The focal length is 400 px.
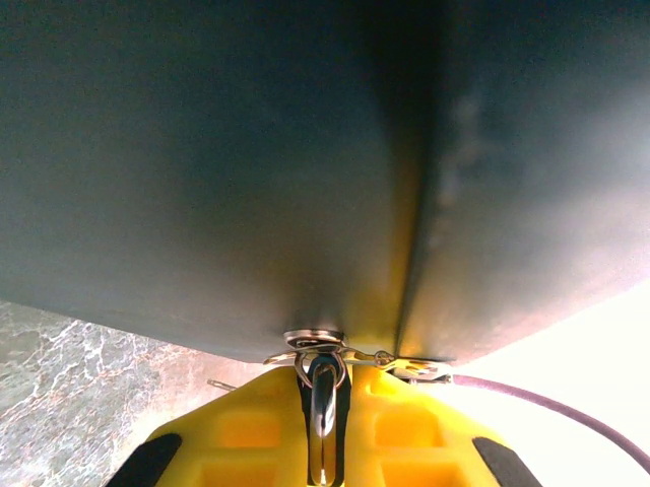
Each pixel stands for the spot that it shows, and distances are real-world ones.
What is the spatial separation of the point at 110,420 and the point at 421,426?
0.358 feet

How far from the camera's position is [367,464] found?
57 mm

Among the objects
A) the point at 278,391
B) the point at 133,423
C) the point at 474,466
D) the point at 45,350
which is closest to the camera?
the point at 474,466

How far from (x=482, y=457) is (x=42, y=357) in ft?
0.337

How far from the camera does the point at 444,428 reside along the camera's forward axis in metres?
0.065

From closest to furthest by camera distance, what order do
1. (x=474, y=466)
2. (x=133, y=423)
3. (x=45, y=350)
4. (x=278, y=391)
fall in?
(x=474, y=466), (x=278, y=391), (x=45, y=350), (x=133, y=423)

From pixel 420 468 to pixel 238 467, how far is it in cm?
2.7

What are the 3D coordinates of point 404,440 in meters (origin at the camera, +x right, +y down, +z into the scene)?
(0.015, 0.035, 0.071)

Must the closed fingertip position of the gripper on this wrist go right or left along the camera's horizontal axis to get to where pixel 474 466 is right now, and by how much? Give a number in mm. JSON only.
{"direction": "right", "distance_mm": 20}

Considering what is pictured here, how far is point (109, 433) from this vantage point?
13.0 cm

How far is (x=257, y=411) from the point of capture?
0.236 ft

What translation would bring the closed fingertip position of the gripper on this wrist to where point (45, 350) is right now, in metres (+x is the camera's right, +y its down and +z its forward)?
(-0.071, -0.008, 0.007)

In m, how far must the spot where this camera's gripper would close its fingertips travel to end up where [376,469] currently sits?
0.037

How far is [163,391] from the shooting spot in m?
0.158

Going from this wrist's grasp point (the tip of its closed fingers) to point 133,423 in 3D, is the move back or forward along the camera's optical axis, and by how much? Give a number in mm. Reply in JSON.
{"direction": "forward", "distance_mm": 49}

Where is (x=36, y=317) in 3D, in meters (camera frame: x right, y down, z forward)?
(-0.069, 0.018, 0.096)

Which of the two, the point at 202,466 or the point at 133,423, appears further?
the point at 133,423

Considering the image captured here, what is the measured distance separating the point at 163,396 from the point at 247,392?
99 mm

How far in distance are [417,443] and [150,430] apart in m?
0.125

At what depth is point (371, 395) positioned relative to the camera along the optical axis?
0.078 meters

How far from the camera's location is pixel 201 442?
6.1cm

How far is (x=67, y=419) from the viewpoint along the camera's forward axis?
0.367 ft

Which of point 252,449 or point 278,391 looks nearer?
point 252,449

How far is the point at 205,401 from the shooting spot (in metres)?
0.197

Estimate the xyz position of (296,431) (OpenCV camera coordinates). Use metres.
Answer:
(-0.004, 0.031, 0.066)
